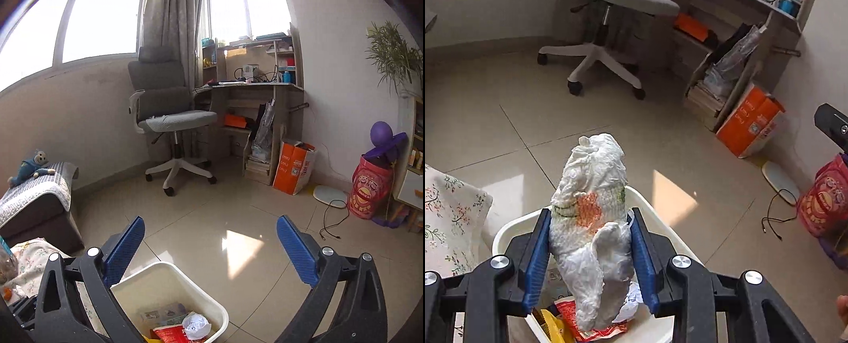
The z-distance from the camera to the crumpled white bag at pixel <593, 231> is ten centimetres.
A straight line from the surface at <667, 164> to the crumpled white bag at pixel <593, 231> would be eighty centimetres long.
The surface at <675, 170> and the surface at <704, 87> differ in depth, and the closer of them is the surface at <675, 170>.
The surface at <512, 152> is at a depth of sixty-six centimetres.
